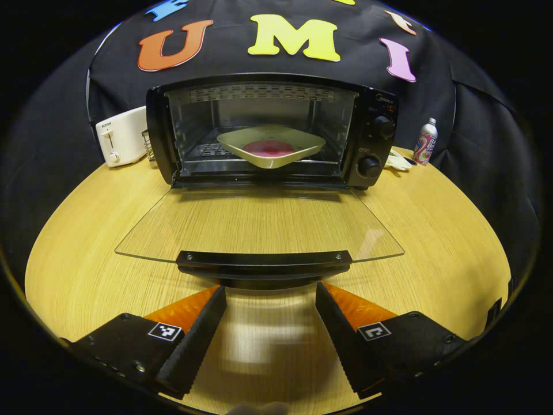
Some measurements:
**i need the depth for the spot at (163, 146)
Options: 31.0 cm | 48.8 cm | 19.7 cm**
19.7 cm

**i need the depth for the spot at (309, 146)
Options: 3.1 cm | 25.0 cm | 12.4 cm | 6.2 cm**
25.0 cm

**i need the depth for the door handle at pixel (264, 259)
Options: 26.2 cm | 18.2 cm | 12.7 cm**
12.7 cm

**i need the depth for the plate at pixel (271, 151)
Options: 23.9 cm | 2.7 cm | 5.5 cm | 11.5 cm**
23.9 cm

